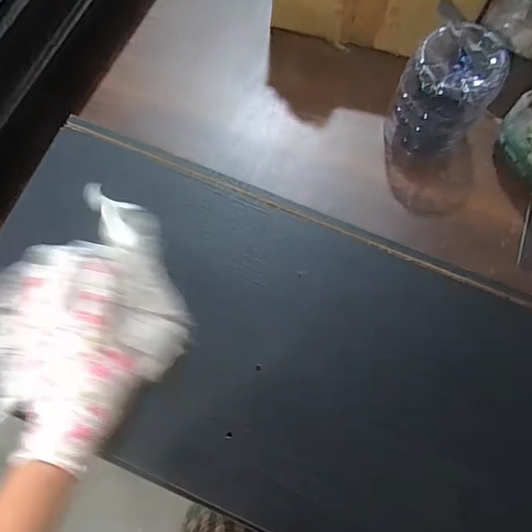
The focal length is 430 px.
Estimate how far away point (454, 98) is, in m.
0.44
